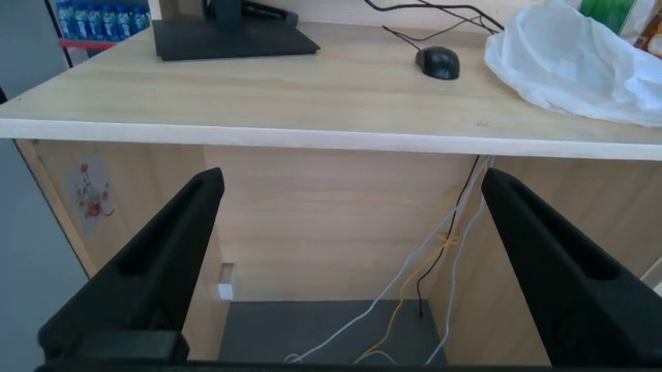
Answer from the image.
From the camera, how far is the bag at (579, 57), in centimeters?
36.3cm
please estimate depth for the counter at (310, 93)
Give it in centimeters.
38.0cm
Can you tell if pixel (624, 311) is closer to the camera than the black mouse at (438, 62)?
yep
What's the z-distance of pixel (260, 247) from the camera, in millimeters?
1079mm
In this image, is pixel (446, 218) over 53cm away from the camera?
yep
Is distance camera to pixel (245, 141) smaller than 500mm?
yep
